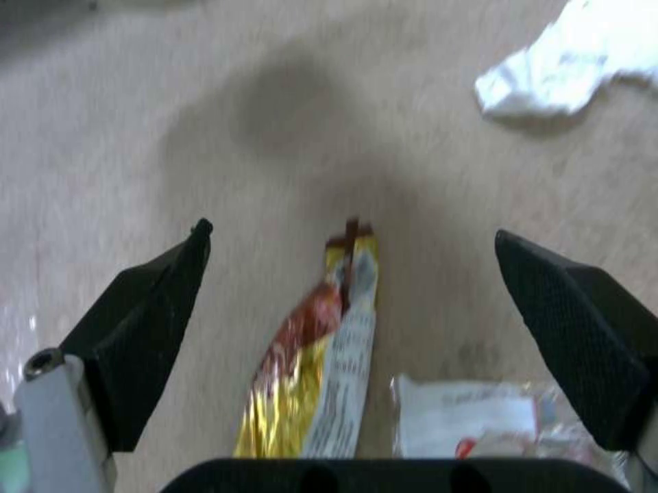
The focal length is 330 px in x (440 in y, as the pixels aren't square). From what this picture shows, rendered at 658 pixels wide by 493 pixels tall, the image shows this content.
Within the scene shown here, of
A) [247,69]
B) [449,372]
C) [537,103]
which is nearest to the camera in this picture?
[449,372]

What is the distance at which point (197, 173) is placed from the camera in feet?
1.106

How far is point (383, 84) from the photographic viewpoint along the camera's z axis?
346 millimetres

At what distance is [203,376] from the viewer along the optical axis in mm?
259

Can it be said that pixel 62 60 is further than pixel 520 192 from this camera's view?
Yes

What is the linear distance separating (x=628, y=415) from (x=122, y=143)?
1.421 ft

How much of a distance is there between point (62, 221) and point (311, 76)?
0.280 metres

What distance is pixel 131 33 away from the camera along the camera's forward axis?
0.445 meters

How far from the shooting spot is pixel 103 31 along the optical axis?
45.4cm

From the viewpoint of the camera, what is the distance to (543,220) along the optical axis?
0.268 meters

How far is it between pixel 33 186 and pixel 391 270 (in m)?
0.390

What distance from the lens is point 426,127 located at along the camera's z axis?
31.8 cm

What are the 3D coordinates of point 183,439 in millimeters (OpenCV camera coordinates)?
(-106, 105, 241)

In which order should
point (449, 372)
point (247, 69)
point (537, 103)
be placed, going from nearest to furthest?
1. point (449, 372)
2. point (537, 103)
3. point (247, 69)

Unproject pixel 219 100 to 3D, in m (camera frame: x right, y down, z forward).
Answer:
(-0.122, -0.122, 0.372)

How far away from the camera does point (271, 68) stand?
1.243 feet

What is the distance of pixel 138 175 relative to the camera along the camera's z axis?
1.139 ft

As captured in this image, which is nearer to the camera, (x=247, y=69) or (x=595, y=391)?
(x=595, y=391)

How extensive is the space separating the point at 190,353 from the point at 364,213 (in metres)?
0.168

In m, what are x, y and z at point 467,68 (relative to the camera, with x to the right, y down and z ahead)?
(0.141, -0.137, 0.337)

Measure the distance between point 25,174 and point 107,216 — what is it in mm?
131

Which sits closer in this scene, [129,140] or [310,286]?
[310,286]

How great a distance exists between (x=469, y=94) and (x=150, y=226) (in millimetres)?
324
